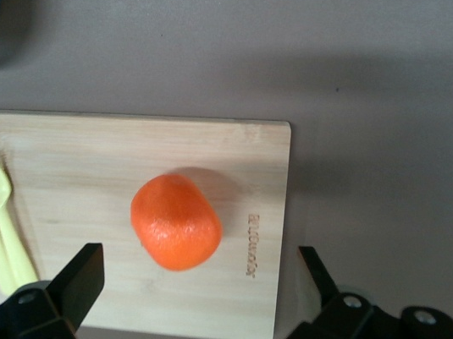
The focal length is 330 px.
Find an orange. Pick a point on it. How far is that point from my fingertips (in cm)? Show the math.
Where the fingertips would meet: pixel (200, 263), depth ~ 16.4 cm
Orange: pixel (176, 224), depth ~ 23.4 cm
Forward = object depth - fingertip depth = 23.4 - 16.4 = 7.0 cm
Right of the fingertips ~ -2.1 cm
Down from the fingertips ~ -0.2 cm
Distance = sqrt(forward**2 + right**2 + down**2) = sqrt(7.0**2 + (-2.1)**2 + (-0.2)**2) = 7.3 cm
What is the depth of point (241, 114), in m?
0.284
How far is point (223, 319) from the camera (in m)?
0.340
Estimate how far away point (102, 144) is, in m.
0.291
